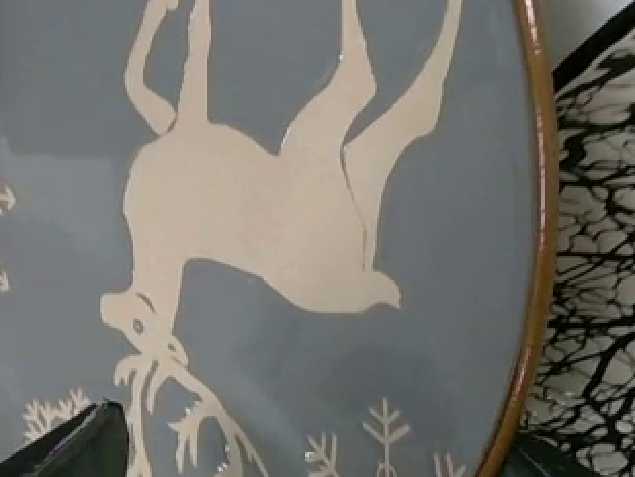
[request] I want to know how far the spot at pixel [171, 72] is from the camera.
a) 32.8 cm b) 8.8 cm c) 17.0 cm d) 63.3 cm
[reply] c) 17.0 cm
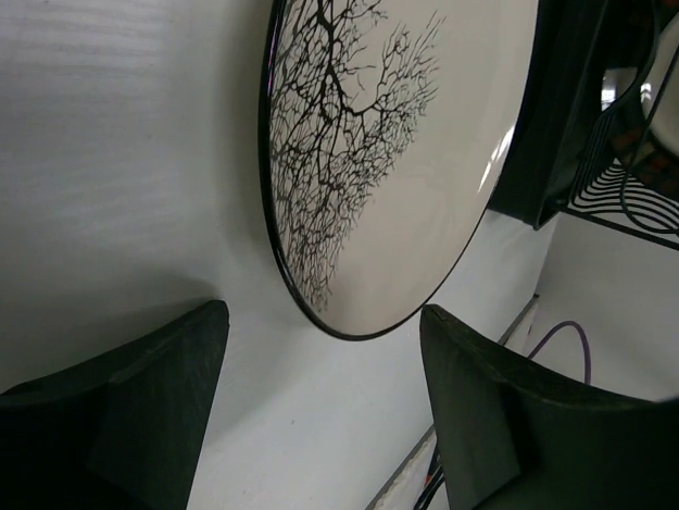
[request] I want to know how far the spot at pixel [188, 58] is from the camera.
a) 6.7 cm b) 4.1 cm c) 10.9 cm
[reply] c) 10.9 cm
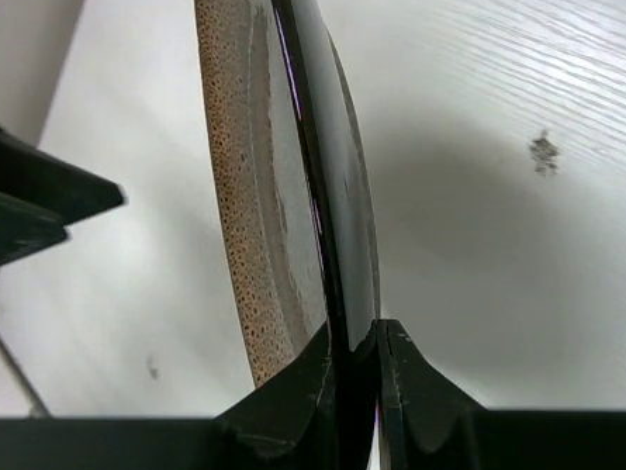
[request] I want to know how far the spot at pixel [44, 38] is from the camera.
a) 59.3 cm b) 111.7 cm c) 31.4 cm d) 16.7 cm
[reply] a) 59.3 cm
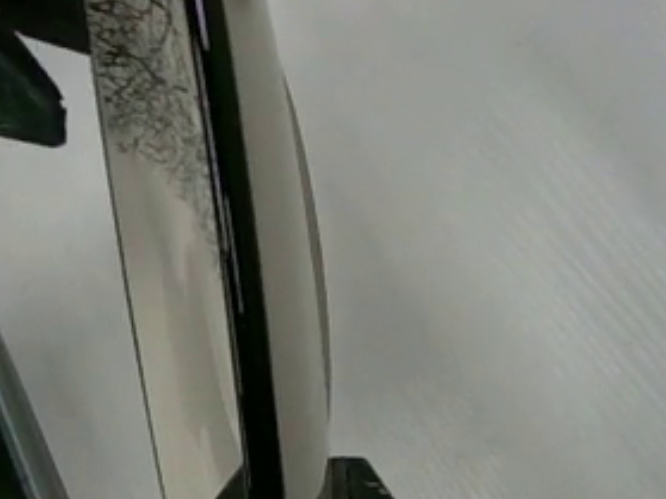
[request] I want to know how far the spot at pixel [631, 466] is from the camera.
a) 35.0 cm b) 61.0 cm
[reply] a) 35.0 cm
